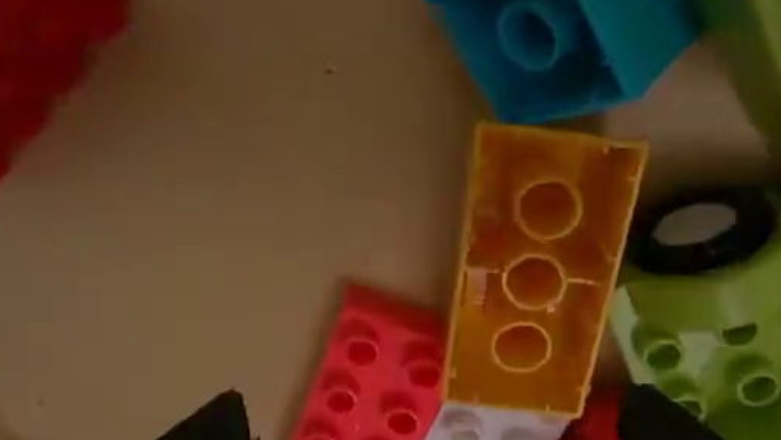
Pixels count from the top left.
In which horizontal direction in the image must the dark blue block located at (568, 22) be moved to line up with the gripper? Answer: left
Holding the gripper in place, would the orange block located at (552, 192) need a rightward shift to come in line with it? Answer: nope
In the displayed image, does the orange block located at (552, 192) lie down or up relative to the dark blue block located at (568, 22)? Answer: down
